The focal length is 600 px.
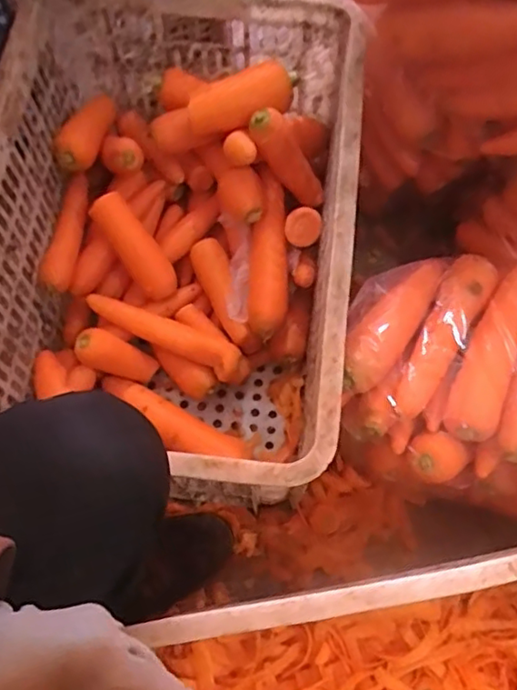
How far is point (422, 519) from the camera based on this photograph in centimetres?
73.1

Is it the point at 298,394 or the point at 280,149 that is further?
the point at 298,394

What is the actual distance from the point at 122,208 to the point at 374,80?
30.5 cm

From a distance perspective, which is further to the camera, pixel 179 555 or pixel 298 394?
pixel 298 394

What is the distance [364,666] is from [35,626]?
434 mm

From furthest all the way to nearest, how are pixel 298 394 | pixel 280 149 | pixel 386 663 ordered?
pixel 298 394 → pixel 280 149 → pixel 386 663

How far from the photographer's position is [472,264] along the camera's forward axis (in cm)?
61.0

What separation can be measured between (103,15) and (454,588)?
2.284ft

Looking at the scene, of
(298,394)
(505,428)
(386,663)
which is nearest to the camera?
(505,428)

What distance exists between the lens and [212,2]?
2.190 feet

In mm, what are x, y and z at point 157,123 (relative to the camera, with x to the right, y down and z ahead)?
(-115, -252, 716)

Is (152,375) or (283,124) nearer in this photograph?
(283,124)

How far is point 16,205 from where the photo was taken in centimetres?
64.8

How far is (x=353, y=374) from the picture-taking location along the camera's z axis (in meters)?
0.543

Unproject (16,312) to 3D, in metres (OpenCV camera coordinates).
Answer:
(-0.258, -0.034, 0.658)

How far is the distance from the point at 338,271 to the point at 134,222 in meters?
0.286

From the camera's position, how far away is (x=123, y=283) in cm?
76.6

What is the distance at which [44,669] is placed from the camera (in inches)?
10.24

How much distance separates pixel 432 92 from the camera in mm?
613

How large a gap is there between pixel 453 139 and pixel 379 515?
1.411 feet

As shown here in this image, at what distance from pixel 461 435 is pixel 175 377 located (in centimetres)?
33.4

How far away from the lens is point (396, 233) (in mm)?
853

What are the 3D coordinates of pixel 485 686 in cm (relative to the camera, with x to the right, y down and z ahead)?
(23.7, 35.6, 60.1)
